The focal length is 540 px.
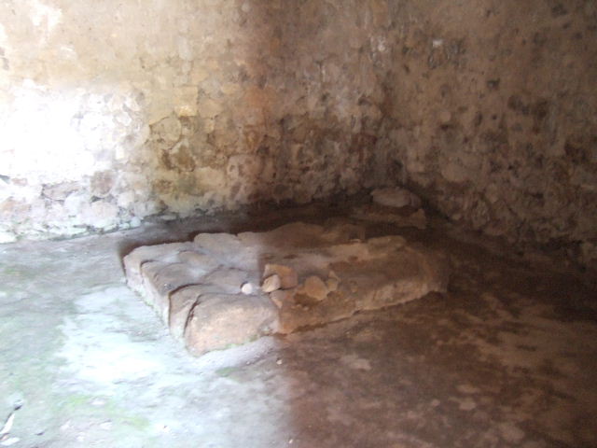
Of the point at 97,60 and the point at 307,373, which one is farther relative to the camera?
the point at 97,60

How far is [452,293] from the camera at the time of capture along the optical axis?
2318 millimetres

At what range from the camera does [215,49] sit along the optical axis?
2.90m

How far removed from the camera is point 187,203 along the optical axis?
3.02m

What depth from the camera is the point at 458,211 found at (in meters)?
2.95

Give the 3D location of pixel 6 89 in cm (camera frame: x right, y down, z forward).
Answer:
(-133, -61, 246)

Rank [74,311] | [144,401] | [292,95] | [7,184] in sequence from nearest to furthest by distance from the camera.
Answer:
[144,401] → [74,311] → [7,184] → [292,95]

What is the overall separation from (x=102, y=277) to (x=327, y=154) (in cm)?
158

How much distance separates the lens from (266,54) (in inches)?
120

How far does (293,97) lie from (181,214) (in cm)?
95

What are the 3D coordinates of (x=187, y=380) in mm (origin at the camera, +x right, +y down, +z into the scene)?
(-352, 493, 1700)

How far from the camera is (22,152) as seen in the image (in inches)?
100

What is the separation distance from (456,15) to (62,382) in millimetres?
2468

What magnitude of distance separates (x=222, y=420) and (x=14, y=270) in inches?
54.8

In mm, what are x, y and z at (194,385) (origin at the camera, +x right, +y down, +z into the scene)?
(-323, 502, 1674)

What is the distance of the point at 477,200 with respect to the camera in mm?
2838

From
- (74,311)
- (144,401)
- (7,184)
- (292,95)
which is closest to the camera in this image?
(144,401)

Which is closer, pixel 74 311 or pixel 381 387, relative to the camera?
pixel 381 387

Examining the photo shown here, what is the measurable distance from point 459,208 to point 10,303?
7.25 ft

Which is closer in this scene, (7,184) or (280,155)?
(7,184)

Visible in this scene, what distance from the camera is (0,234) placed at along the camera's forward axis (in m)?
2.60

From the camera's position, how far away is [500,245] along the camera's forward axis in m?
2.71

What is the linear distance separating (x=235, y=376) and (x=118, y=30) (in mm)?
1838
